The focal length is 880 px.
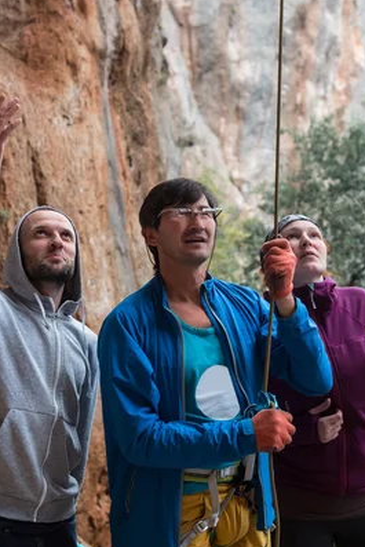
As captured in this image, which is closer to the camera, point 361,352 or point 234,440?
point 234,440

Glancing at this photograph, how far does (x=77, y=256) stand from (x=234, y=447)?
970mm

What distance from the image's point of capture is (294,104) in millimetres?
30731

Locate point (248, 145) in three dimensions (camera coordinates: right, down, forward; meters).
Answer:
(2.19, -4.25, 29.15)

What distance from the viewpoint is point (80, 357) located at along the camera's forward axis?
294 cm

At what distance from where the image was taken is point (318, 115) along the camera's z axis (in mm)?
31563

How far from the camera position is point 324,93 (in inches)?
1271

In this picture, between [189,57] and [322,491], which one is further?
[189,57]

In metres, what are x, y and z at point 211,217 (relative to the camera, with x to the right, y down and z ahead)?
(0.09, -0.18, 2.75)

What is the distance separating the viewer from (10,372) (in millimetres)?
2736

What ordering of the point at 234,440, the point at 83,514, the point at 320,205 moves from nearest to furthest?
the point at 234,440 < the point at 83,514 < the point at 320,205

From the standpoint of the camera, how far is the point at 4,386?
272 cm

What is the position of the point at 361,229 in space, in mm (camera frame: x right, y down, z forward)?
(3016, -743, 14823)

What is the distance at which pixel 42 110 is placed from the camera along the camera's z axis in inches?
262

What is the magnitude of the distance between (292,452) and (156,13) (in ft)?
23.5

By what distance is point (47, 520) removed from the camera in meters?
2.72

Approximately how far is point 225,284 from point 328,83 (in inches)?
1217

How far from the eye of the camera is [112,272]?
7234 mm

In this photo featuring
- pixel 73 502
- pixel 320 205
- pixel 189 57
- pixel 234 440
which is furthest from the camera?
pixel 189 57

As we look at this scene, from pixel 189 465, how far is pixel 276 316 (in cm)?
57

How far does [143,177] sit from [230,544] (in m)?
6.35

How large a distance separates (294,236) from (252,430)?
1026mm

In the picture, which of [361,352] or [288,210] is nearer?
[361,352]
